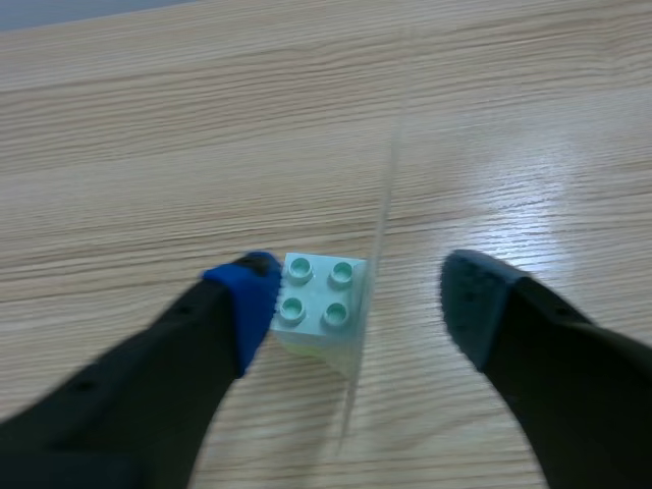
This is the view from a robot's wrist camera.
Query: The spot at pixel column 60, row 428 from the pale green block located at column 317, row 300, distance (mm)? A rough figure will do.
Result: 99
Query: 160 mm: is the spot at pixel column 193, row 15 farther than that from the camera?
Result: Yes.
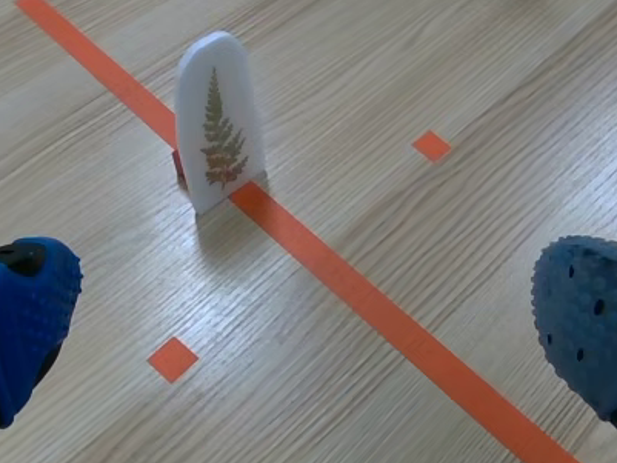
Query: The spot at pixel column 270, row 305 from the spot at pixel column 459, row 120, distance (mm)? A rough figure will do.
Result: 188
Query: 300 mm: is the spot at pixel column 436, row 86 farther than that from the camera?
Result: Yes.
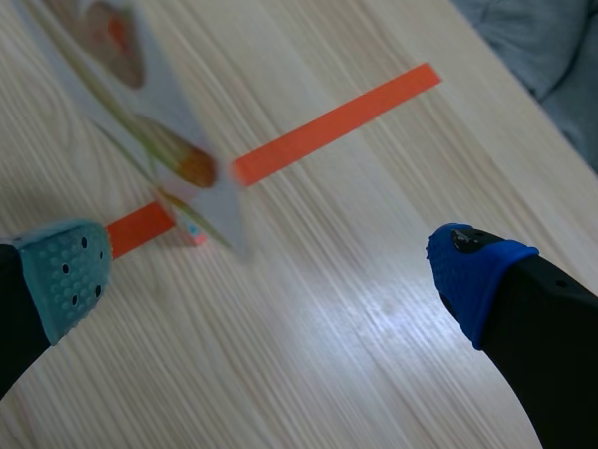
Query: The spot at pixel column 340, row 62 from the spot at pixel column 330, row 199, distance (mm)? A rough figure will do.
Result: 112
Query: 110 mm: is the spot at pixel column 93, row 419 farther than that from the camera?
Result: Yes.
